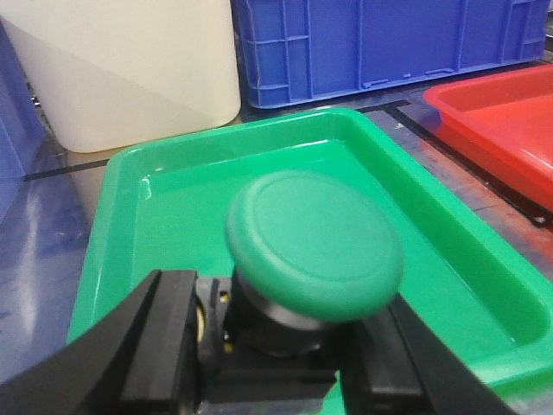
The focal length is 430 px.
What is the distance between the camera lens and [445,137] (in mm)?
436

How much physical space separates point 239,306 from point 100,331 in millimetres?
27

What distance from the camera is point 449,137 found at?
429 mm

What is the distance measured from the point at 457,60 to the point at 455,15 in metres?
0.057

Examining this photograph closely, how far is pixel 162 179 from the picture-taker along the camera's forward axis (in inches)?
16.84

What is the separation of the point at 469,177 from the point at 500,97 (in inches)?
6.56

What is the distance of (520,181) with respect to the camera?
34.0 cm

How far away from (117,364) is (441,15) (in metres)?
0.570

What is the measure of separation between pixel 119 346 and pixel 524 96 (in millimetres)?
538

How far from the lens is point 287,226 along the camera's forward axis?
0.273ft

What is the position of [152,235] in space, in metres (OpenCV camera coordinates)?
(-0.094, 0.039, 0.354)

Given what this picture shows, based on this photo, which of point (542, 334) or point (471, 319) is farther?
point (471, 319)

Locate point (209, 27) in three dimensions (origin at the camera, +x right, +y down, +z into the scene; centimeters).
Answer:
(-5.9, -17.2, 45.4)

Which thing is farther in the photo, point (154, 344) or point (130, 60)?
point (130, 60)

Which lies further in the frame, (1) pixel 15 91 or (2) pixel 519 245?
(1) pixel 15 91

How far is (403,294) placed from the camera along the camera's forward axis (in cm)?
27.3

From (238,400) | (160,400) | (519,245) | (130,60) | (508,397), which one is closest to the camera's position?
(160,400)

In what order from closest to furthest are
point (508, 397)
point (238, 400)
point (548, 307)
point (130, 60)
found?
point (238, 400) < point (508, 397) < point (548, 307) < point (130, 60)

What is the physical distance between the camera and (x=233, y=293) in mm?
93

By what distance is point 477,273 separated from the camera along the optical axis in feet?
0.866

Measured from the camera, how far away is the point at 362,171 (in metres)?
0.400

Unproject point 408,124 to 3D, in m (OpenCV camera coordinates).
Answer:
(0.160, -0.073, 0.478)

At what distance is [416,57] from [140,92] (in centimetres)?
34.7
